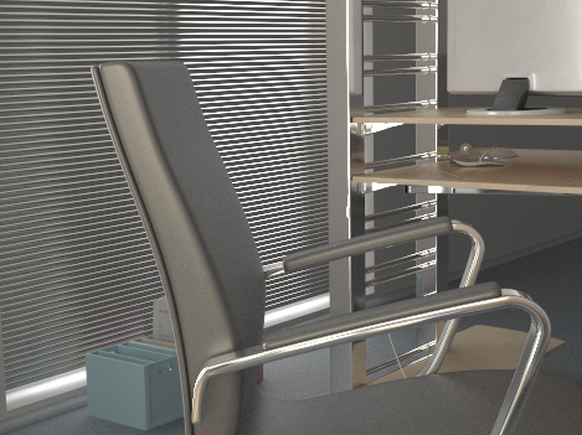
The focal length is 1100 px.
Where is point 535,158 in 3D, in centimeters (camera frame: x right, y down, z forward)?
(72, -18, 337)

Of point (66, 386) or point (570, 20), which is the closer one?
point (570, 20)

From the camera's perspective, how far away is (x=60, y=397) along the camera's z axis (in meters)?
3.33

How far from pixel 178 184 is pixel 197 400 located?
0.25 metres

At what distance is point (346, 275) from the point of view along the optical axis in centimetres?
303

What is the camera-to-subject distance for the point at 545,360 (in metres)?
3.86

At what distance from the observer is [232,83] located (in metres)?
4.02

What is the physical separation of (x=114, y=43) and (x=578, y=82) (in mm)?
1497

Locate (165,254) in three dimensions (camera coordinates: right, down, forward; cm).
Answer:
(-15, 4, 128)

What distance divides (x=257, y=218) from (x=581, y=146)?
289 centimetres

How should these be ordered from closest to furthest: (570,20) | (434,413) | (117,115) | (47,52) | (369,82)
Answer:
(117,115) < (434,413) < (570,20) < (47,52) < (369,82)

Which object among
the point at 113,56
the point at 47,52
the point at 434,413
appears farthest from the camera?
the point at 113,56

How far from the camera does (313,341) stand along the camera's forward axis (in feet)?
4.07

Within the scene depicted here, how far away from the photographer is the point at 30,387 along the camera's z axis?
134 inches

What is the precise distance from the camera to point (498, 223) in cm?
565

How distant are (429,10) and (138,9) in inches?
37.6

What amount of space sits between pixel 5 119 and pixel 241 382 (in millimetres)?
2084

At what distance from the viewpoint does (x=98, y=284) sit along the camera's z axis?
3.53 metres

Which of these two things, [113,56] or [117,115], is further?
[113,56]

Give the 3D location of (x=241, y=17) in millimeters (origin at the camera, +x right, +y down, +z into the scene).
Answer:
(-183, -727, 4025)

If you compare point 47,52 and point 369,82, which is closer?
point 47,52

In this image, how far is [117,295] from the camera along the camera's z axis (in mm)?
3597

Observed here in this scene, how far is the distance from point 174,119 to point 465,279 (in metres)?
0.60
